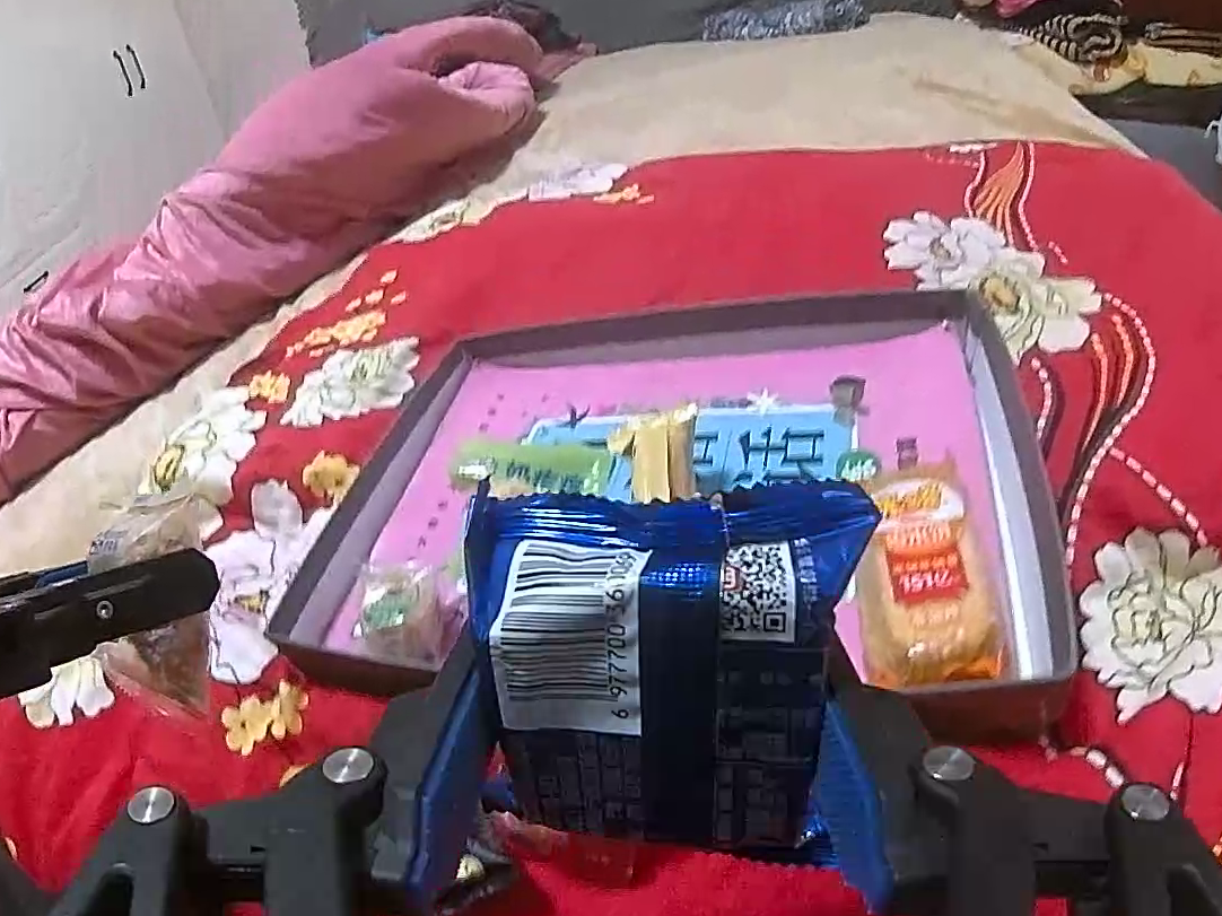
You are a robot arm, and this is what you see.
Would you mind estimating how wide the blue snack packet at (658, 665) is? A rough figure will do. Answer: That'd be about 48 mm.
Figure out whether the orange packet at (928, 596) or the pink duvet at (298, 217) is nearer the camera. Answer: The orange packet is closer.
Seen from the camera, which is farther off, the blue snack packet at (658, 665) or the pink-lined grey tray? Answer: It's the pink-lined grey tray.
